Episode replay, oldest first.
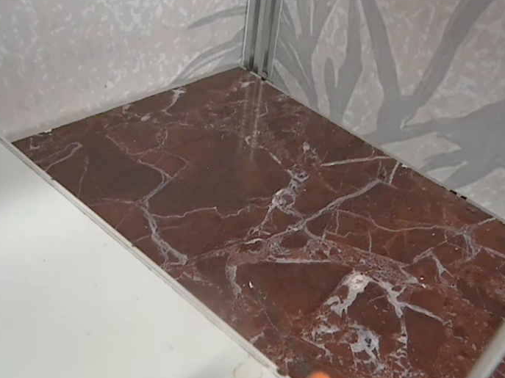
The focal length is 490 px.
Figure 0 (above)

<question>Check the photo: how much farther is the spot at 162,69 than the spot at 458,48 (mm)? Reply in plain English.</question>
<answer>Subtracting the depth of the spot at 458,48 from that of the spot at 162,69 gives 90 mm.</answer>
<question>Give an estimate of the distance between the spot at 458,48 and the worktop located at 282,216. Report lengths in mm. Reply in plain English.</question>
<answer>Measured in 3D, the distance from the spot at 458,48 to the worktop located at 282,216 is 262 mm.</answer>
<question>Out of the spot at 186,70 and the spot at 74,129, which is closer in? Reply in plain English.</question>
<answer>Looking at the spot at 186,70 and the spot at 74,129, the camera sits closer to the spot at 74,129.</answer>
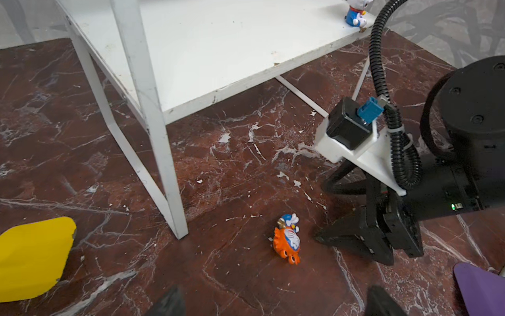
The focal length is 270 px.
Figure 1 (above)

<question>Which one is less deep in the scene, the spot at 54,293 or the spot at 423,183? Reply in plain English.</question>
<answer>Weighing the spot at 54,293 against the spot at 423,183 for camera distance, the nearer is the spot at 423,183.</answer>
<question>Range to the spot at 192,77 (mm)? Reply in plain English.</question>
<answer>Seen from the camera, the spot at 192,77 lies at a depth of 213 mm.</answer>
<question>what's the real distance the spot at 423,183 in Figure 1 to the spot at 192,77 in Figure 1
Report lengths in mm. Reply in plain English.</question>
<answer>The actual distance between the spot at 423,183 in Figure 1 and the spot at 192,77 in Figure 1 is close to 217 mm.</answer>
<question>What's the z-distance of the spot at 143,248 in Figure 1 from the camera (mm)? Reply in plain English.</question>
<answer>The depth of the spot at 143,248 in Figure 1 is 298 mm.</answer>
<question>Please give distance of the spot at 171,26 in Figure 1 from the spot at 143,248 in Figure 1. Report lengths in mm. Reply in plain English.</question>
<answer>In the real scene, the spot at 171,26 in Figure 1 and the spot at 143,248 in Figure 1 are separated by 213 mm, point to point.</answer>
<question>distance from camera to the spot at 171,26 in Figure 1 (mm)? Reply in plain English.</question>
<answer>Measured from the camera, the spot at 171,26 in Figure 1 is 259 mm away.</answer>
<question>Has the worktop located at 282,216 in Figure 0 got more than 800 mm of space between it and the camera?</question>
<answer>No</answer>
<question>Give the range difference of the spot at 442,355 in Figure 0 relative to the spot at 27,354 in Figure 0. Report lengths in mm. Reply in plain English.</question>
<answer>Behind the spot at 27,354 in Figure 0, at a greater camera distance, sits the spot at 442,355 in Figure 0, by 225 mm.</answer>
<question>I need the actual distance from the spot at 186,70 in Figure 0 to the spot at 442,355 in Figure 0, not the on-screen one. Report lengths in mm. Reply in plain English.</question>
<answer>A string stretched from the spot at 186,70 in Figure 0 to the spot at 442,355 in Figure 0 would measure 463 mm.</answer>
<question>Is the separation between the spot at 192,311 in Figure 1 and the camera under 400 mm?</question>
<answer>Yes</answer>
